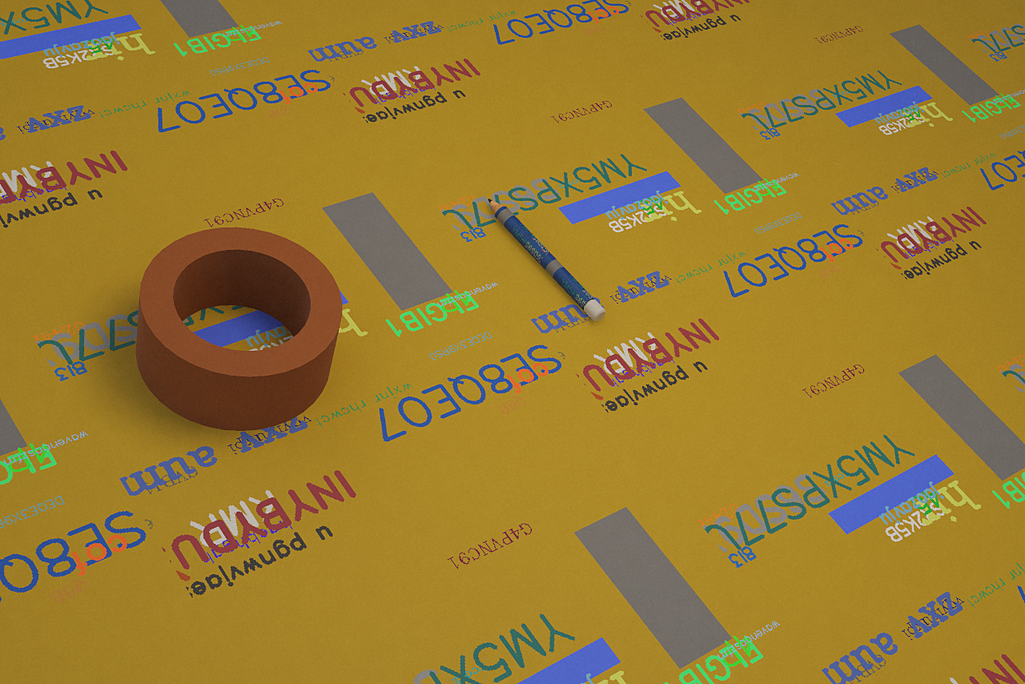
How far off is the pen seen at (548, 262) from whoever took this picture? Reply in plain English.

Roughly 95.9 centimetres.

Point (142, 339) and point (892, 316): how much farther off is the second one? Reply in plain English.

Roughly 20.1 centimetres farther from the camera.

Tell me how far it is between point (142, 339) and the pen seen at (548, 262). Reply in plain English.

Around 27.3 centimetres.

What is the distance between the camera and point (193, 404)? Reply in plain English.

It's 81.2 centimetres away.

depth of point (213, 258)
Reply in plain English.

It's about 84.7 centimetres away.

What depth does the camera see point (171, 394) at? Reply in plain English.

It's roughly 81.5 centimetres from the lens.

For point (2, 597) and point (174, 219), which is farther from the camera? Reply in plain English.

Point (174, 219) is the more distant one.

